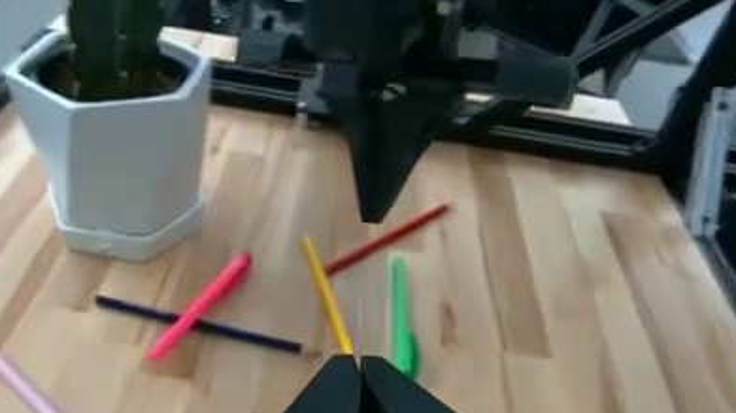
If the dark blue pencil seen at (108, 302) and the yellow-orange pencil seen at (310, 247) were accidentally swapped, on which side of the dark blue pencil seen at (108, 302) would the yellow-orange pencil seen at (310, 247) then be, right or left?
left
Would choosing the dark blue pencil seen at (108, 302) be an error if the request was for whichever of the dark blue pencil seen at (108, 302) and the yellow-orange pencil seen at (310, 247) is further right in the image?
yes
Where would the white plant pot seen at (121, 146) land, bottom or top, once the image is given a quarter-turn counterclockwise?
bottom
